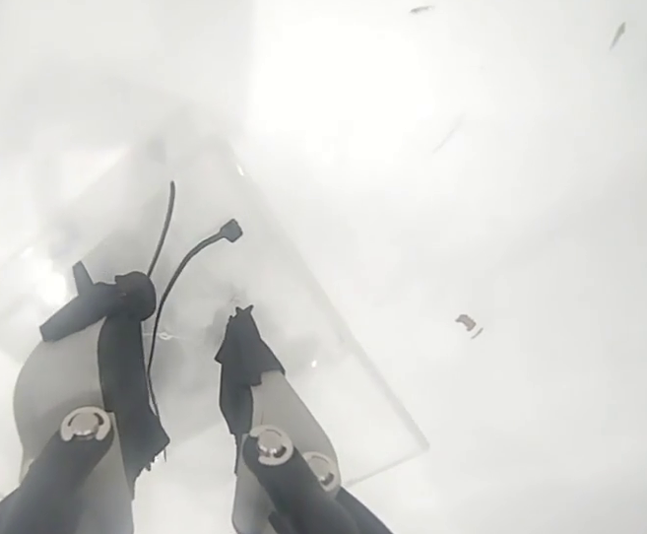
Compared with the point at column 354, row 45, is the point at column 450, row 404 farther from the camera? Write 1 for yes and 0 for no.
1
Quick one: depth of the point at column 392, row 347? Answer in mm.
The depth is 158 millimeters.
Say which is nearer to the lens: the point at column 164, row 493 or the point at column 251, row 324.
Closer: the point at column 251, row 324
